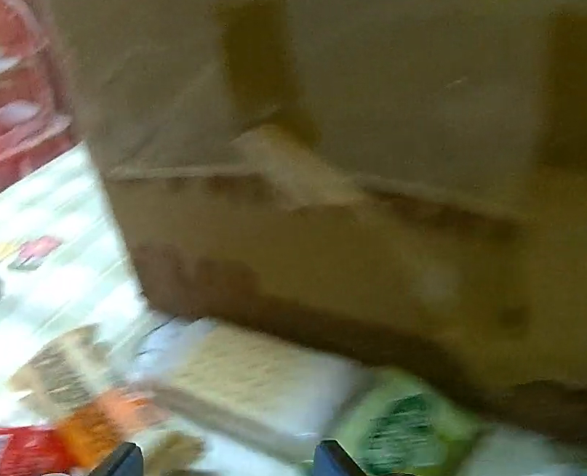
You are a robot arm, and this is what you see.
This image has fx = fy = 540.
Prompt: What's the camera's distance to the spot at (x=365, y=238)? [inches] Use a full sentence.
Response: From where the picture was taken, the spot at (x=365, y=238) is about 8.1 inches away.

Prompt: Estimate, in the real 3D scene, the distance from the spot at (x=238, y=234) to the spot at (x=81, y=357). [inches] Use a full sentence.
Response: The spot at (x=238, y=234) and the spot at (x=81, y=357) sit about 3.7 inches from each other.

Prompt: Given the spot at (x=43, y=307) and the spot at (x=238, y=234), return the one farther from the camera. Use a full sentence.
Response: Of the spot at (x=43, y=307) and the spot at (x=238, y=234), the one sitting further away is the spot at (x=43, y=307).

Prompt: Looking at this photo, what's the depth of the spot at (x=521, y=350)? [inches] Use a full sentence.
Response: The spot at (x=521, y=350) has a depth from the camera of 7.6 inches.

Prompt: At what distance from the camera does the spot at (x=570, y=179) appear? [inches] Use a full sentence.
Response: In camera coordinates, the spot at (x=570, y=179) has a depth of 6.0 inches.

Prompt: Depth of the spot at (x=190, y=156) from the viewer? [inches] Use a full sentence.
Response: The estimated depth of the spot at (x=190, y=156) from the camera is 9.0 inches.

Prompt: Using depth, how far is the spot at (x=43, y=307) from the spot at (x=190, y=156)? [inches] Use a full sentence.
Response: The segment joining the spot at (x=43, y=307) and the spot at (x=190, y=156) has a length of 7.4 inches.

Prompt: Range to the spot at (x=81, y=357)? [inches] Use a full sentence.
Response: The distance from the camera to the spot at (x=81, y=357) comes out to 9.3 inches.

